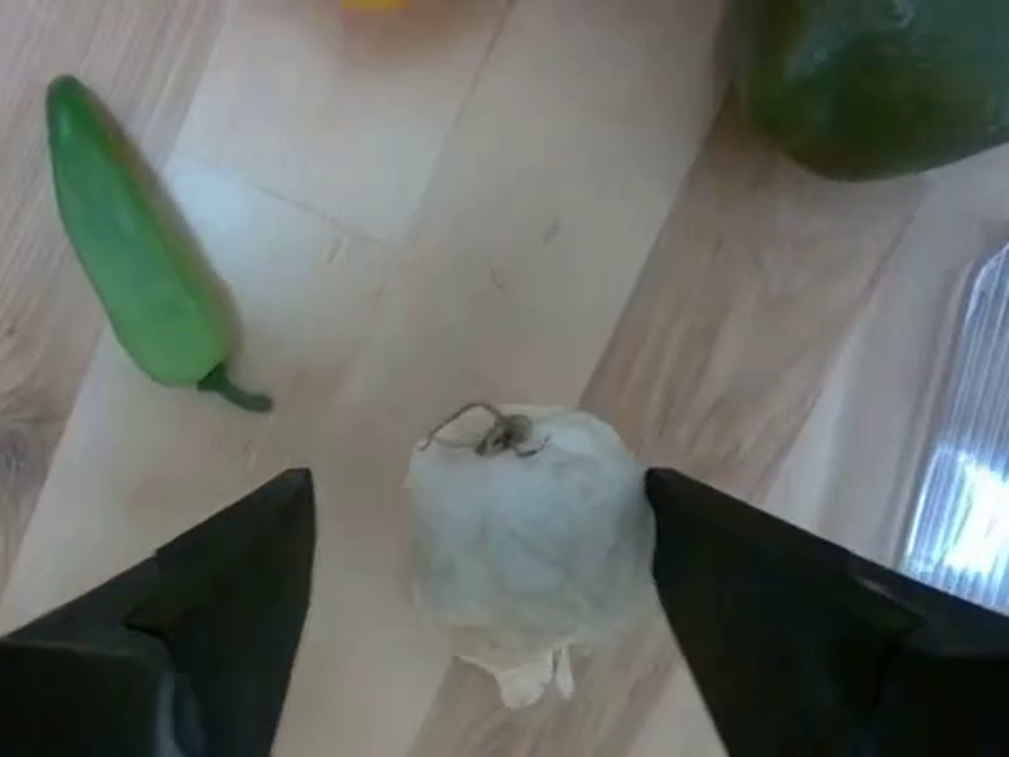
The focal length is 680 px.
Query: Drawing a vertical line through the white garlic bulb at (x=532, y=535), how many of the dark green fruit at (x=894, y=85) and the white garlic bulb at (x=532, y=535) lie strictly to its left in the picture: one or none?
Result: none
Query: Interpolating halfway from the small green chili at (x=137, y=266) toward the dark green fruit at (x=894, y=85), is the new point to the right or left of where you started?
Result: right
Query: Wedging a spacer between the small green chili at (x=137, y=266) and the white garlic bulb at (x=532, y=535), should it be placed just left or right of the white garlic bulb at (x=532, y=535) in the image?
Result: left
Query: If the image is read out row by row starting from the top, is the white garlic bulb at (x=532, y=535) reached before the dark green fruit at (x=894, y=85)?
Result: no
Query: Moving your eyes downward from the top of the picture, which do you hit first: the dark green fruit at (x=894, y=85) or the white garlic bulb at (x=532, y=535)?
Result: the dark green fruit
